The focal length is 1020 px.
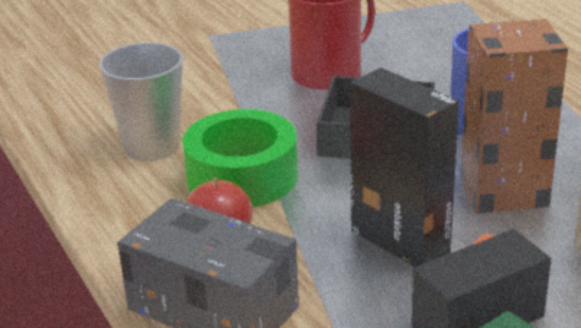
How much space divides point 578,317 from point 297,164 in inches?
12.64

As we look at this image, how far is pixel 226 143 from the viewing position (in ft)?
3.476

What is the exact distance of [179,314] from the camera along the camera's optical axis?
83.9 cm

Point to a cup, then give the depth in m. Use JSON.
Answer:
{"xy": [145, 98], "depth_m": 1.026}

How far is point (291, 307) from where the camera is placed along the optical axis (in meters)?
0.855

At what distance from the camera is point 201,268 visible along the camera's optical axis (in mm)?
802

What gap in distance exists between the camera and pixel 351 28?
1.164 meters

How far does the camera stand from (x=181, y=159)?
1077 millimetres

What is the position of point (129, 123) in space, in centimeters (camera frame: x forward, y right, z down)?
(104.8, -16.4, -4.1)

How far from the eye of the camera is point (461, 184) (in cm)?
101.5

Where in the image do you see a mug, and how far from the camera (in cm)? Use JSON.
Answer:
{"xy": [327, 29], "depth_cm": 115.1}

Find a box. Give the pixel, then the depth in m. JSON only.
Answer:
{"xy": [512, 114], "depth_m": 0.915}

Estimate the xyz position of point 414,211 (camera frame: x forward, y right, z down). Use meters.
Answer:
(0.875, 0.106, 0.041)

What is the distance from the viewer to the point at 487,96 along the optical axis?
90.2 centimetres
